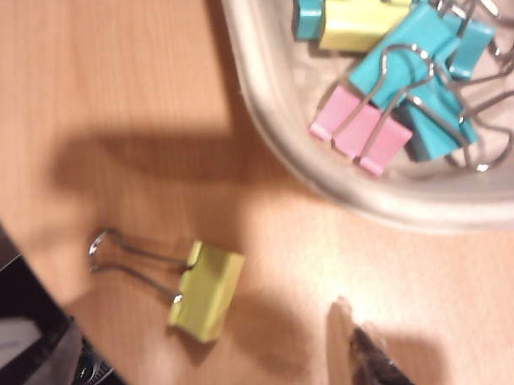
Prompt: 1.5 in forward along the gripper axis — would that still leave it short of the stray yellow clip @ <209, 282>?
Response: No

